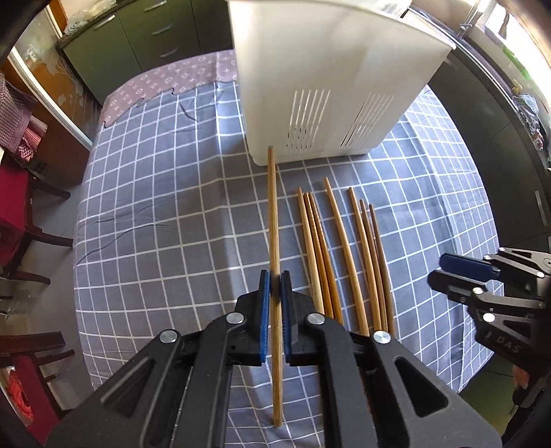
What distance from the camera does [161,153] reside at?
7.94 inches

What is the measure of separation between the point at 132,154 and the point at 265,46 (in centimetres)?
20.8

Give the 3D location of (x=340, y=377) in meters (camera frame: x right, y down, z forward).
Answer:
(0.020, 0.046, 0.049)

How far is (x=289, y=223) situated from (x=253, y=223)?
31mm

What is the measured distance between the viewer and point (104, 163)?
19.9 cm

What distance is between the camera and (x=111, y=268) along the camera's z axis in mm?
168

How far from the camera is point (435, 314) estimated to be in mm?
167

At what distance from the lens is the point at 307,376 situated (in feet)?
0.501

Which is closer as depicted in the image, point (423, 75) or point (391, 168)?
point (423, 75)

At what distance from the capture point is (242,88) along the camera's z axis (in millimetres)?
106

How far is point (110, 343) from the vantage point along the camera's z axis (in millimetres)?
148

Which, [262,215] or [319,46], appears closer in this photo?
[319,46]

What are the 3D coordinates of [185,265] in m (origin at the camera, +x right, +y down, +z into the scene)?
(-0.078, 0.035, 0.174)

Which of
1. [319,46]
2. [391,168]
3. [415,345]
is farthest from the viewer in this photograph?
[391,168]

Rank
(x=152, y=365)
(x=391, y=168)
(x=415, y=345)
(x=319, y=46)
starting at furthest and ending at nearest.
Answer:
(x=391, y=168) > (x=415, y=345) > (x=319, y=46) > (x=152, y=365)

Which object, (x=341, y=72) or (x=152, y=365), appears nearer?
(x=152, y=365)

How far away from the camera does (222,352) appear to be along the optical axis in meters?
0.060

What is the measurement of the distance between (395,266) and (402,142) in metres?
0.156

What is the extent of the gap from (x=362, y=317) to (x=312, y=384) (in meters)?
0.077

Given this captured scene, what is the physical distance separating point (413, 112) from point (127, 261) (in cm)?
41.8

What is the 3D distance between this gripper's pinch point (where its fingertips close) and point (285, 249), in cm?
5.3

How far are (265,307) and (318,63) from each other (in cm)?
12.6

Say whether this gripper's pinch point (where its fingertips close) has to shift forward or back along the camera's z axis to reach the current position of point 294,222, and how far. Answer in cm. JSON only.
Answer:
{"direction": "forward", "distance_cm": 5.7}

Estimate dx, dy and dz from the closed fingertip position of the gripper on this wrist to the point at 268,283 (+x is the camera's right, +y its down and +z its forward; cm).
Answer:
(-0.3, -0.5, -2.2)

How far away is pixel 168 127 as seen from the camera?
0.693 ft

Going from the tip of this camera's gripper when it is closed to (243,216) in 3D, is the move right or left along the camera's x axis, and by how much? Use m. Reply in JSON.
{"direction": "left", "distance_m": 0.027}

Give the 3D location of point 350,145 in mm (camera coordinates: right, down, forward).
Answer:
(73, -76, 183)
